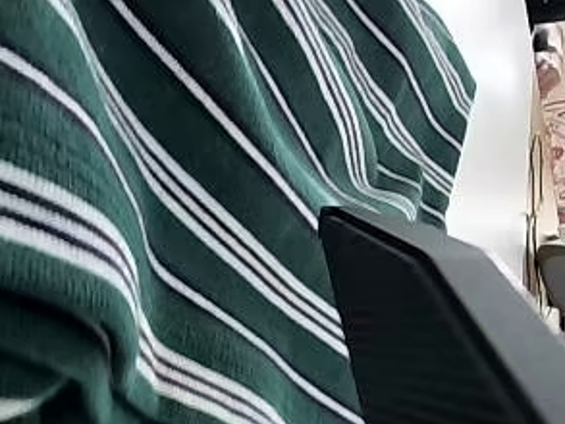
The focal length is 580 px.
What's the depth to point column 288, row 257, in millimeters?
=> 147 mm
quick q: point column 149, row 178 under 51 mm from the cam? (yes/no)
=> no
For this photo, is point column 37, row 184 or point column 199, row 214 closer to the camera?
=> point column 37, row 184
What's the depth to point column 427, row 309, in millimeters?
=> 73 mm
